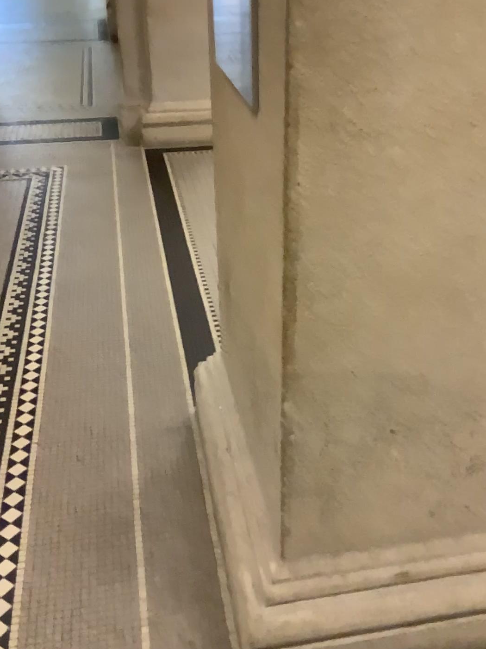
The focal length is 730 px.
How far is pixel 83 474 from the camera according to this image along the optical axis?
2210 millimetres

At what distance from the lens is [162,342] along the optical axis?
2840mm

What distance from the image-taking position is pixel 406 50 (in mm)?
1058

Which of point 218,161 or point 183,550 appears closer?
point 218,161

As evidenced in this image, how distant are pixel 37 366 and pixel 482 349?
1815 mm

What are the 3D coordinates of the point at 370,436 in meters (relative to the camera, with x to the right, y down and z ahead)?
(0.25, 0.22, 1.44)

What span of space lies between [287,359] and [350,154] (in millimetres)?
391

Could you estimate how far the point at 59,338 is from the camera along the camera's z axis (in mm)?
2885

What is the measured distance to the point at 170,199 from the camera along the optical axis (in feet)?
13.5

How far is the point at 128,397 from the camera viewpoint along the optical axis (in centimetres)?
253

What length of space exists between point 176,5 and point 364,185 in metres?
4.02

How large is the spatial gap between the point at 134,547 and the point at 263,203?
110cm

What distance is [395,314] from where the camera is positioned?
4.26 feet

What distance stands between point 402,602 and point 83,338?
172 centimetres

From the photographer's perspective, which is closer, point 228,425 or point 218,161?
point 218,161

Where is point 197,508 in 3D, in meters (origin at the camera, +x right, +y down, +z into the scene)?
(-0.13, 0.52, 2.09)

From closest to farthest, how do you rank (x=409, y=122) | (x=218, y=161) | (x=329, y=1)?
(x=329, y=1)
(x=409, y=122)
(x=218, y=161)

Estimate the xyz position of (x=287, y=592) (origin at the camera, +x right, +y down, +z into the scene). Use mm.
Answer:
(95, 562, 1547)

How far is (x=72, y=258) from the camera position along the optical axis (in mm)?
3524

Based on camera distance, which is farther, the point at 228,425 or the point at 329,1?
the point at 228,425

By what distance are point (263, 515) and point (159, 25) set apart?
159 inches

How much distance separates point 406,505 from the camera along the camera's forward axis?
5.08 feet

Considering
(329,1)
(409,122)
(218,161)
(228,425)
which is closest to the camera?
(329,1)
